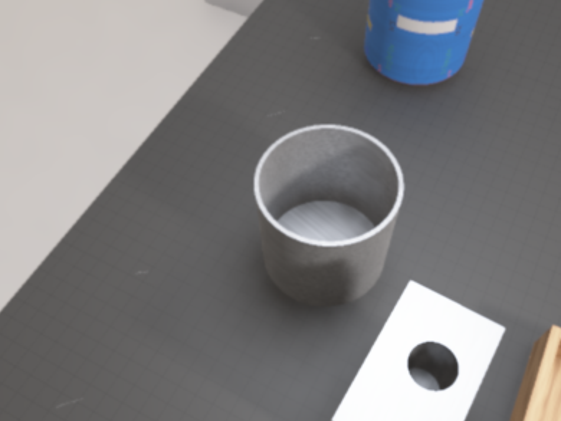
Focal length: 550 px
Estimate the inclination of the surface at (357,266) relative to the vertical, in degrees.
approx. 0 degrees
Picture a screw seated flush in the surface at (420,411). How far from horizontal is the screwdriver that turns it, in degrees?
approx. 90 degrees
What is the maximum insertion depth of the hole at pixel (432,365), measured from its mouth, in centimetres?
approx. 3.2 cm
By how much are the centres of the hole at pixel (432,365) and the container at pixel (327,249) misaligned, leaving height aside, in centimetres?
approx. 9.2 cm
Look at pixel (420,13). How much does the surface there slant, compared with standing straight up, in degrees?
approx. 0 degrees
